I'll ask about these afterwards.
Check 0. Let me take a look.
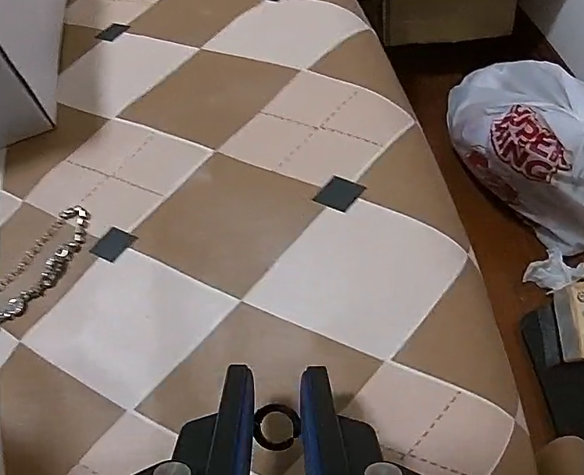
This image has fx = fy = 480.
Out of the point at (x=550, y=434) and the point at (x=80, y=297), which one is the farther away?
point at (x=550, y=434)

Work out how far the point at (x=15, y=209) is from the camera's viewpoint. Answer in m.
0.178

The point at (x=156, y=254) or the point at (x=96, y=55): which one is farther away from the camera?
point at (x=96, y=55)

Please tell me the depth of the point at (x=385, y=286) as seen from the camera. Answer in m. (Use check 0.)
0.155

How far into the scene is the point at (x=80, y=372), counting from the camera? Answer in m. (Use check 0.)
0.149

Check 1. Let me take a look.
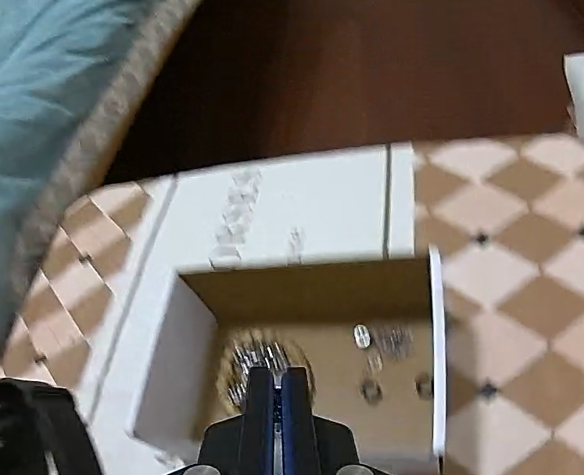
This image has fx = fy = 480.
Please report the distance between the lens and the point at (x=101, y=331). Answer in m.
0.410

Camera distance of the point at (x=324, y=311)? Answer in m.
0.341

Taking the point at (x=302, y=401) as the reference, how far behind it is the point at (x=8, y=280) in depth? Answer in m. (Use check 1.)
0.400

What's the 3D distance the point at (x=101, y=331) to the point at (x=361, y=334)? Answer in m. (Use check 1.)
0.237

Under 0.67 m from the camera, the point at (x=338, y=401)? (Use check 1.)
Yes.

